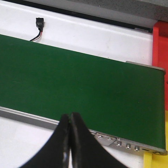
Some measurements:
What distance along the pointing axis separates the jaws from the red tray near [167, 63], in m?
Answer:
0.322 m
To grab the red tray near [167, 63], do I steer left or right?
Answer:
right
